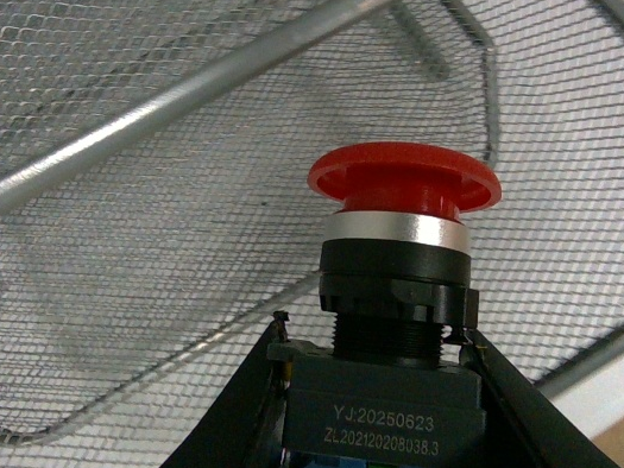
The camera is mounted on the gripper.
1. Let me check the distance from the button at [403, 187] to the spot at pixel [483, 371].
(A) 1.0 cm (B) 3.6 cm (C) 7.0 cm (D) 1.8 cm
(B)
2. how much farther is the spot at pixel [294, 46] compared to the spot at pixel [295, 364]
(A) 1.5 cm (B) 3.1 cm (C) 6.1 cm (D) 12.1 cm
(B)
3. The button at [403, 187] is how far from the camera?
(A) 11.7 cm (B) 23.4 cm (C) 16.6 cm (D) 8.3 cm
(D)
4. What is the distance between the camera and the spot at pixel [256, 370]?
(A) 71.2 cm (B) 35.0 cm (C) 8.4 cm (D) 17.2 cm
(C)
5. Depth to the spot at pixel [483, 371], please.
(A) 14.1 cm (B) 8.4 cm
(B)
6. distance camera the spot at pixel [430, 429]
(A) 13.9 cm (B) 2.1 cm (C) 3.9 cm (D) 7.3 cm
(D)
